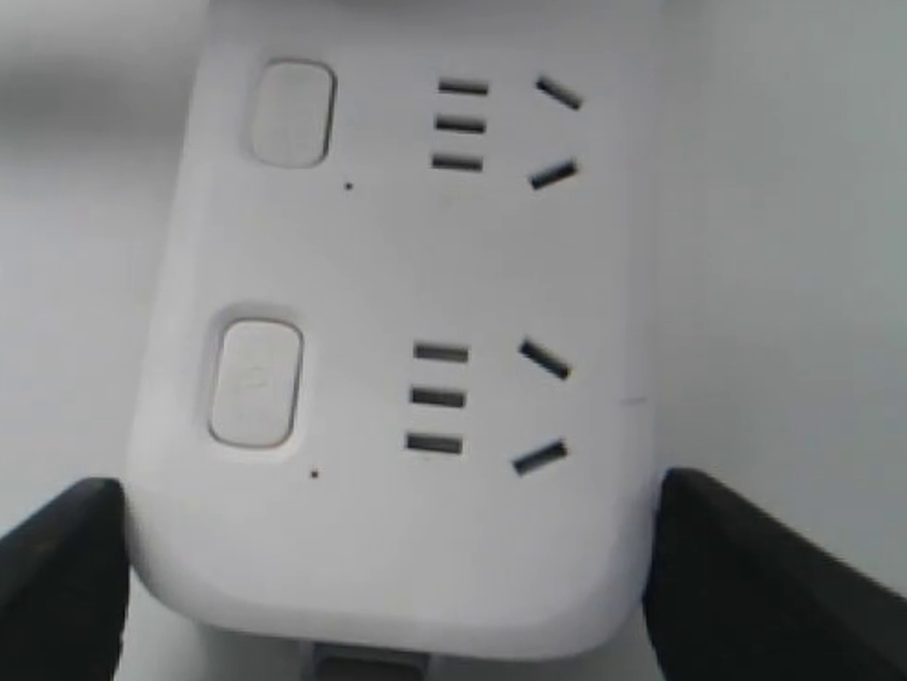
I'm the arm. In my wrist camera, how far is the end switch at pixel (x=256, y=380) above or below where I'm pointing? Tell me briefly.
Nudge it 29 mm up.
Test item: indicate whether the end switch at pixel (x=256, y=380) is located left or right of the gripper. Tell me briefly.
left
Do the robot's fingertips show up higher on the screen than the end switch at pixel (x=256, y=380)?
No.
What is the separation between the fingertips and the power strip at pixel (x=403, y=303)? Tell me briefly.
Close to 37 mm.
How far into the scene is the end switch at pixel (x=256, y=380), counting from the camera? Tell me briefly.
108 mm from the camera.
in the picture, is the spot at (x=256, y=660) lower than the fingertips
Yes.
